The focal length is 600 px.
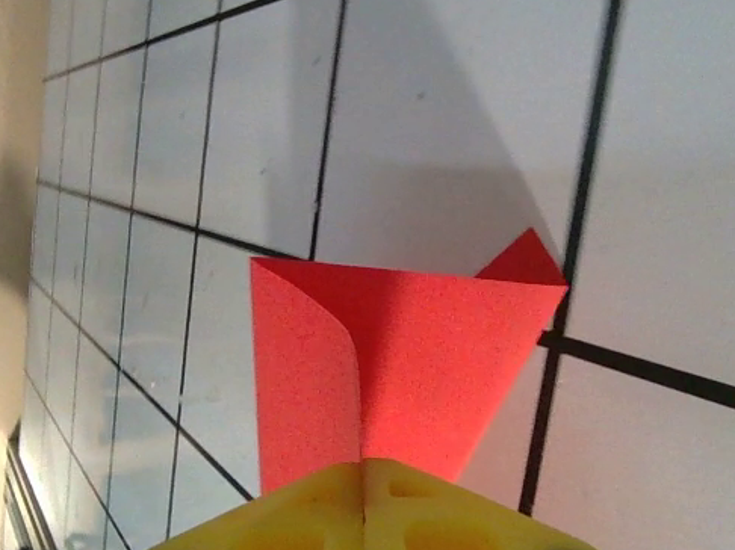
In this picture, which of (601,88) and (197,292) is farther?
(197,292)

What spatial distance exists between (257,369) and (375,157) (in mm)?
74

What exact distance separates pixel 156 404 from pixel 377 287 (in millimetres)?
236

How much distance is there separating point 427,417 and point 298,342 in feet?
0.114

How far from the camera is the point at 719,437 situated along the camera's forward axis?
0.110 meters

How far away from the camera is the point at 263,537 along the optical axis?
0.230 feet

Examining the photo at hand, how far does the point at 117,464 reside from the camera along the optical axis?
374 millimetres

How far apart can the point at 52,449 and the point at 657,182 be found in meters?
0.548

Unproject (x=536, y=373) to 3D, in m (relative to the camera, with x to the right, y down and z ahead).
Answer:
(0.039, 0.023, 0.139)

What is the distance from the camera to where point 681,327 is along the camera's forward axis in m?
0.115

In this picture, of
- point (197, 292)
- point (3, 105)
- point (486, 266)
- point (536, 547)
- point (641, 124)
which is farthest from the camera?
point (3, 105)

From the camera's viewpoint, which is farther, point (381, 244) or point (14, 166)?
point (14, 166)

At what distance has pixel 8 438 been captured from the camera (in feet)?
2.257

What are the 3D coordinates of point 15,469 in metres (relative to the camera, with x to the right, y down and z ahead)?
(-0.389, 0.215, 0.643)

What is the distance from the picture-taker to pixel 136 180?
1.167ft

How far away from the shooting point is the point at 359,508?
0.074 m

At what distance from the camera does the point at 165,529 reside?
1.015 feet

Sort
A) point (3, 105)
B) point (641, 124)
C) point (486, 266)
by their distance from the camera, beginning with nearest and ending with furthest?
point (641, 124), point (486, 266), point (3, 105)

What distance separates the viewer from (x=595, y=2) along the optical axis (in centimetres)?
13.0

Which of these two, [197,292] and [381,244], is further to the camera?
[197,292]

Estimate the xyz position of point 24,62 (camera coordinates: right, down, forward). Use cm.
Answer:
(-37.2, -23.1, 63.0)

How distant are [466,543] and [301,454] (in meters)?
0.080

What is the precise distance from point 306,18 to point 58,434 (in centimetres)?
43.5
